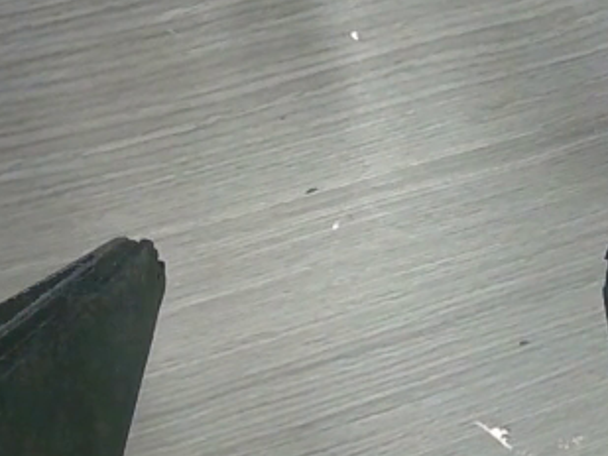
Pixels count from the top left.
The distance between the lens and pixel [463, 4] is 27.7 centimetres.
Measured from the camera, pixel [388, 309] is 31.5 centimetres away.
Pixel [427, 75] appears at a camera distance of 28.5 centimetres.
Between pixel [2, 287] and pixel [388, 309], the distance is 14.3 centimetres.
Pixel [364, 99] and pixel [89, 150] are 9.9 centimetres apart.
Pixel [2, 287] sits 29.1 centimetres from the camera.
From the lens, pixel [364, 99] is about 28.4 centimetres away.
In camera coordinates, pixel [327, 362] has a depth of 32.0 centimetres.
